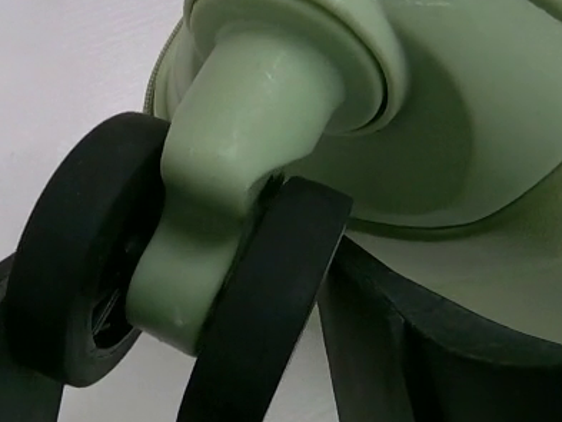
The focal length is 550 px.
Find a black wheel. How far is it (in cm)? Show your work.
Pixel: (266, 302)
Endpoints: (216, 305), (296, 340)
Apparent size = sqrt((296 - 216)^2 + (340 - 305)^2) = 87 px
Physical size: about 1.5 cm
Depth = focal length * physical size / apparent size = 550 * 1.5 / 87 = 9.5 cm
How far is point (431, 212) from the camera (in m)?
0.14
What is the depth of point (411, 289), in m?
0.10
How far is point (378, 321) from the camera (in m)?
0.09
